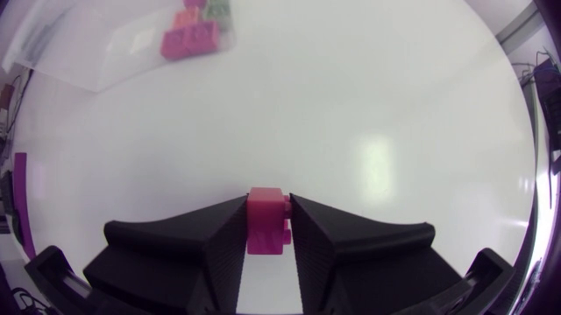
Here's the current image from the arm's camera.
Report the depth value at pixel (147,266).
about 3.5 cm
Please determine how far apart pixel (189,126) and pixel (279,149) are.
about 9.0 cm
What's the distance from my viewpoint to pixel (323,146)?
about 17.6 cm
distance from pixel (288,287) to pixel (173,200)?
about 13.7 cm
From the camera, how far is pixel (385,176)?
about 16.9 cm
